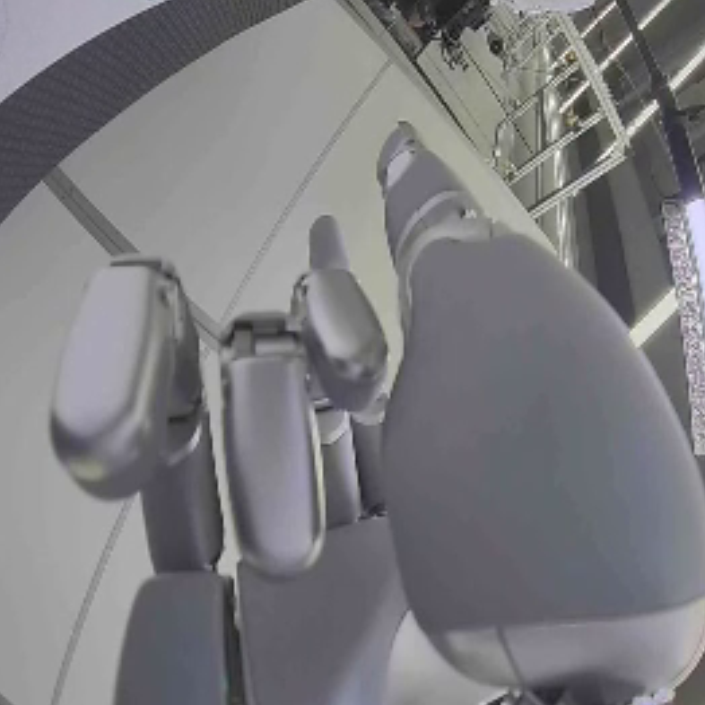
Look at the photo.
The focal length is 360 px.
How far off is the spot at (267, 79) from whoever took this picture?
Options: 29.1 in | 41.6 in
41.6 in
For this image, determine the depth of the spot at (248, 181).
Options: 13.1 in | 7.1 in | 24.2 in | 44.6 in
44.6 in
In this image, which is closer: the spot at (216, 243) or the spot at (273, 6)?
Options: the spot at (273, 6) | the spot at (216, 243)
the spot at (273, 6)
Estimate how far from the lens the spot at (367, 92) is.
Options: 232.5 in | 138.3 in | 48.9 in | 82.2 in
48.9 in
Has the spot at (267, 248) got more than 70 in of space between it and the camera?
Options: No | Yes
No
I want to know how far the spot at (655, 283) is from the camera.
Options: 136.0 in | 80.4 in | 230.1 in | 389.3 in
80.4 in
